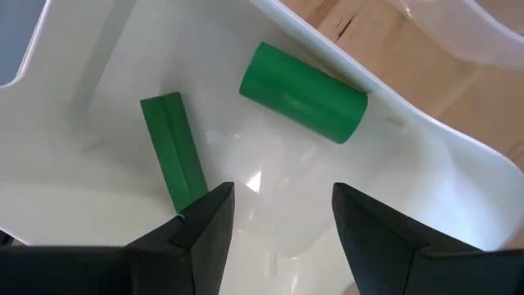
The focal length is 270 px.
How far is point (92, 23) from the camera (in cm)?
13.8
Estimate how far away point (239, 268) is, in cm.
17.0
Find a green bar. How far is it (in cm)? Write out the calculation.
Position in the image: (173, 165)
Opposite edges: (157, 157), (194, 146)
Size in the image = sqrt((194 - 157)^2 + (157 - 146)^2) = 39 px
Actual size ≈ 2.2 cm
Distance from the camera = focal length * actual size / size in the image = 270 * 2.2 / 39 = 15.2 cm
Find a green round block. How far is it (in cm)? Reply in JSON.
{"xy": [303, 81], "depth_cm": 13.0}
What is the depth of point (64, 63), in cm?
13.8
